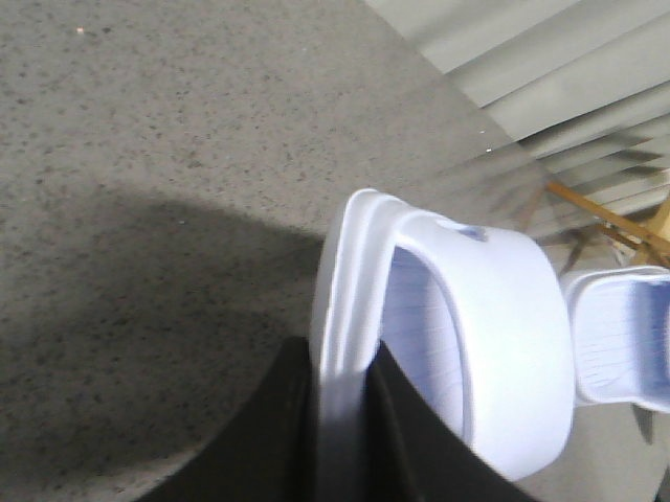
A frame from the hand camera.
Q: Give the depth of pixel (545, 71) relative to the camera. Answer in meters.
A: ~0.688 metres
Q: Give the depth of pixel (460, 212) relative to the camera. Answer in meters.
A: ~0.562 metres
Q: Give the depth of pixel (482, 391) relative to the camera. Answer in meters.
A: ~0.133 metres
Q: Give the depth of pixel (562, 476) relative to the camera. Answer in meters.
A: ~0.572 metres
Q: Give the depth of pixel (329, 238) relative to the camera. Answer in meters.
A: ~0.129 metres
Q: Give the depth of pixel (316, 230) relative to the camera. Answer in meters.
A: ~0.330 metres
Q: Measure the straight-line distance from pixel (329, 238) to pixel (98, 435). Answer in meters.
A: ~0.122 metres
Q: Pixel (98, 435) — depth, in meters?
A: ~0.185 metres
